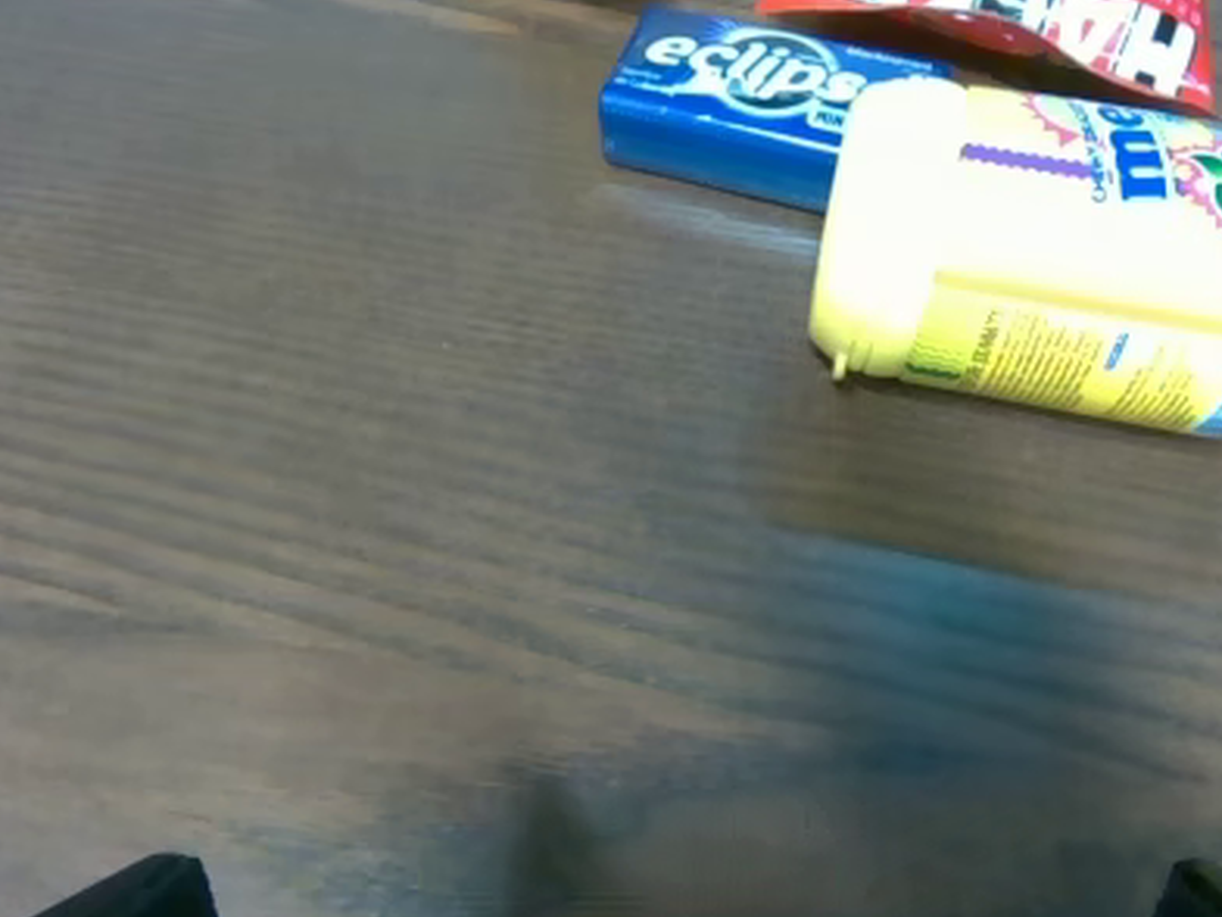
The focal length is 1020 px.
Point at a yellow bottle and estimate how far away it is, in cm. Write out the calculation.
Location: (1092, 257)
Edge pixels: (1070, 410), (1119, 108)
Apparent size = √((1119 − 1070)² + (410 − 108)²) = 306 px
Physical size ≈ 5.5 cm
Distance from the camera = focal length × physical size ÷ apparent size = 1020 × 5.5 ÷ 306 = 18.3 cm
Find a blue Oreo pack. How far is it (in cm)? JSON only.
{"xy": [724, 98], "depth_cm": 23.0}
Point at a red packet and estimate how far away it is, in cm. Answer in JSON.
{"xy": [1126, 35], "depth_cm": 24.6}
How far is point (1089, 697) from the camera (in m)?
0.188
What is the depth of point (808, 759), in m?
0.182
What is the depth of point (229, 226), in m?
0.240
